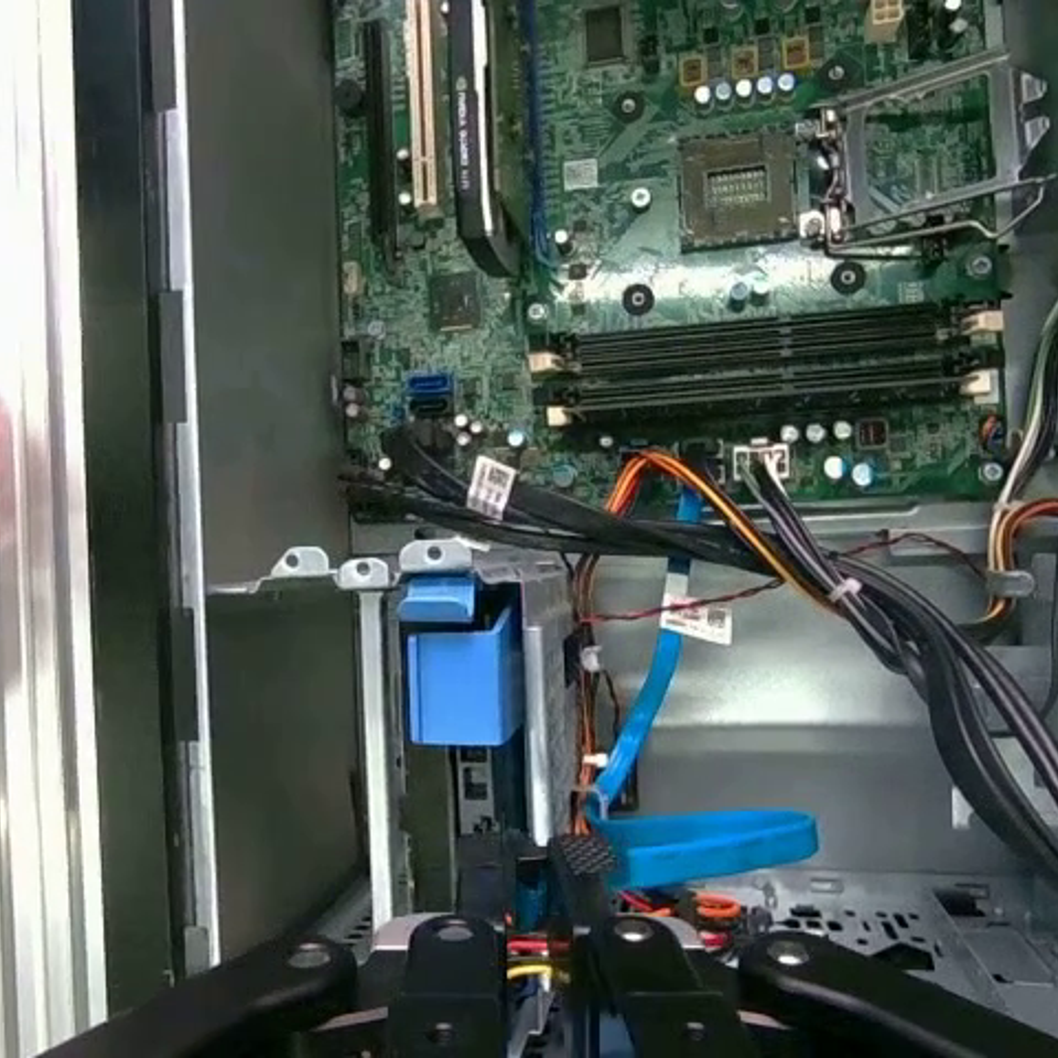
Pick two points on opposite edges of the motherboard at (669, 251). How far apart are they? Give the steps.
Physical size ≈ 24.6 cm
Edge pixels: (342, 251), (1003, 251)
Apparent size = 1003 − 342 = 661 px
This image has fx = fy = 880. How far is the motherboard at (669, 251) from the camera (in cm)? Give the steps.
Distance = focal length × physical size / apparent size = 880 × 24.6 / 661 = 32.8 cm
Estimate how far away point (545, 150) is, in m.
0.34
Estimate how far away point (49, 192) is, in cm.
41.6
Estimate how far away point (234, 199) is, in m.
0.25
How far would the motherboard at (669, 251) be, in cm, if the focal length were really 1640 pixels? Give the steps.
Distance = focal length × physical size / apparent size = 1640 × 24.6 / 661 = 61.0 cm
